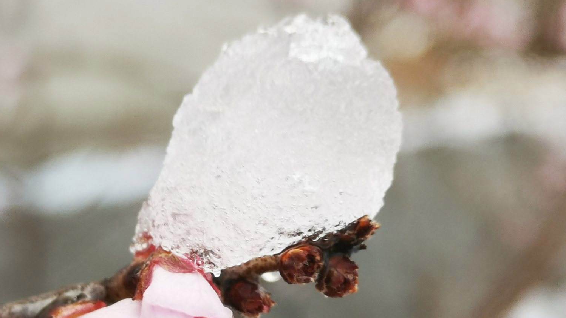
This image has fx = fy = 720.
Quick check: width of the ice crystal?
1.7 centimetres
Figure out the length of the ice crystal.
2.5 centimetres
In this picture, how far from the camera is the ice crystal?
5.9 centimetres
depth of the brown twig at pixel (44, 308)
6.0 centimetres
